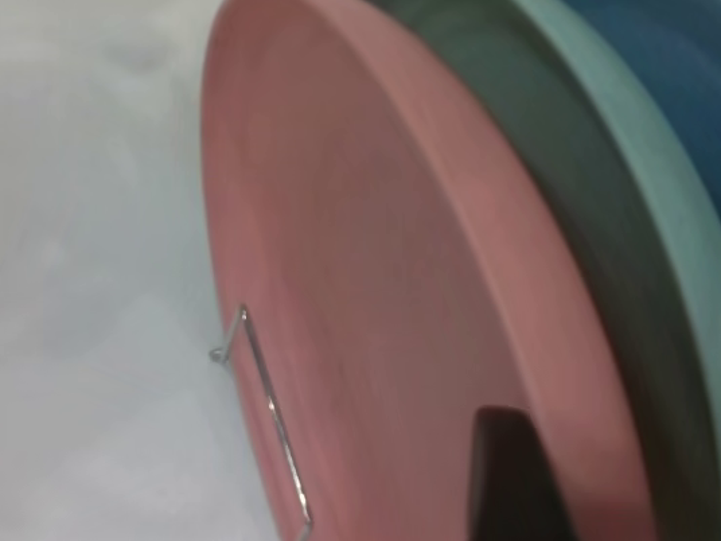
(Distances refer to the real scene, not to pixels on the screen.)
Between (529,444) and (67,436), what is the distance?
233mm

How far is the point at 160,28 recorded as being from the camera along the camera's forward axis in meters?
0.366

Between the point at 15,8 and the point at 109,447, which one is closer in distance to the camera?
the point at 109,447

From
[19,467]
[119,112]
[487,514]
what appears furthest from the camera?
[119,112]

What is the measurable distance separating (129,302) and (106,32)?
126 mm

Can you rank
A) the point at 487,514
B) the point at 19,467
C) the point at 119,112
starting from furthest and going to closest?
the point at 119,112 → the point at 19,467 → the point at 487,514

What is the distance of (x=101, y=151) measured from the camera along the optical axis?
0.341m

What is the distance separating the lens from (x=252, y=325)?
29.3 cm

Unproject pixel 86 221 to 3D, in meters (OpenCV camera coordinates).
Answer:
(-0.111, -0.020, 0.329)

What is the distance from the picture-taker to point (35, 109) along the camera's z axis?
0.342 metres

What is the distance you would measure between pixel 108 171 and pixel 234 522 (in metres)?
0.151

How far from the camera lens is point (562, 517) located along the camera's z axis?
9.4 cm

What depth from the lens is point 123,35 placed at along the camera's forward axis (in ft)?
1.186

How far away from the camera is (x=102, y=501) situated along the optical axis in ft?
0.964

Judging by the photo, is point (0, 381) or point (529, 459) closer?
point (529, 459)

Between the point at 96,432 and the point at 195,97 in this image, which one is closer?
the point at 96,432

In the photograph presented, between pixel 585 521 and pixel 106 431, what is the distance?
23.1cm

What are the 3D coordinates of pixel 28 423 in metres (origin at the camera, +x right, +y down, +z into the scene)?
(-0.122, 0.056, 0.299)

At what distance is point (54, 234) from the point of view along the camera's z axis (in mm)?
325

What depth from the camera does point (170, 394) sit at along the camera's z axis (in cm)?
31.1

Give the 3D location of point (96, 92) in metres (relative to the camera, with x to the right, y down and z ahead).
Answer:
(-0.114, -0.077, 0.350)

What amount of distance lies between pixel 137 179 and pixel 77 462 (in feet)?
0.381

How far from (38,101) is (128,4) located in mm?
63
